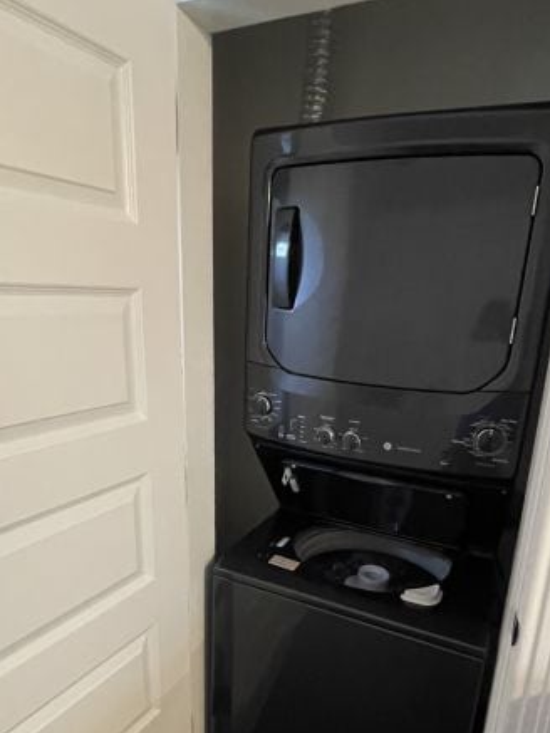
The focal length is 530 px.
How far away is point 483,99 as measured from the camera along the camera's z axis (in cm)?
141

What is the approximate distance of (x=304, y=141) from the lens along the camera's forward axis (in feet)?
3.77

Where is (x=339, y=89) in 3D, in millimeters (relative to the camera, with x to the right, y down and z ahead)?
(176, -733, 1556)

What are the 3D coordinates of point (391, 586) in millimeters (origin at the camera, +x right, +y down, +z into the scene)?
(273, 519, 1170)

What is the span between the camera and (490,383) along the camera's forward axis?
102 cm

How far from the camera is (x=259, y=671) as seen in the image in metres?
1.22

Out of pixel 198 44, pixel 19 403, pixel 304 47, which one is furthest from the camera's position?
pixel 304 47

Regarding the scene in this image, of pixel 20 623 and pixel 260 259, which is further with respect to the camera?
pixel 260 259

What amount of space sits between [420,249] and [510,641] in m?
0.75

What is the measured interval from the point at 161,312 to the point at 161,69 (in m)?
0.45

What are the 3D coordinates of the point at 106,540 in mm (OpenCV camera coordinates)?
(-337, 352, 1012)

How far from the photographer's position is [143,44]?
104 cm

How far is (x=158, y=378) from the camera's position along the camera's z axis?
3.70ft

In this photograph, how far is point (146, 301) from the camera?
3.54 ft

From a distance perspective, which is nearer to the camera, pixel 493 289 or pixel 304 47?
pixel 493 289

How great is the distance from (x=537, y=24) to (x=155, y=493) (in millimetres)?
1389

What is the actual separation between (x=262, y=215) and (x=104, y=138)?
365 millimetres

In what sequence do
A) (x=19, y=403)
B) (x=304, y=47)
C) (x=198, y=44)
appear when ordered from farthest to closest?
(x=304, y=47)
(x=198, y=44)
(x=19, y=403)

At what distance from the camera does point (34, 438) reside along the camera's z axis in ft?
2.88

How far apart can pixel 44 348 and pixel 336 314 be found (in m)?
0.58

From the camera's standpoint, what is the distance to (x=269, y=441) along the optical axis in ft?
4.15

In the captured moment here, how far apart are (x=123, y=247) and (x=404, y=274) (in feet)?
1.78

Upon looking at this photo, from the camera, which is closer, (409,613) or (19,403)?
(19,403)
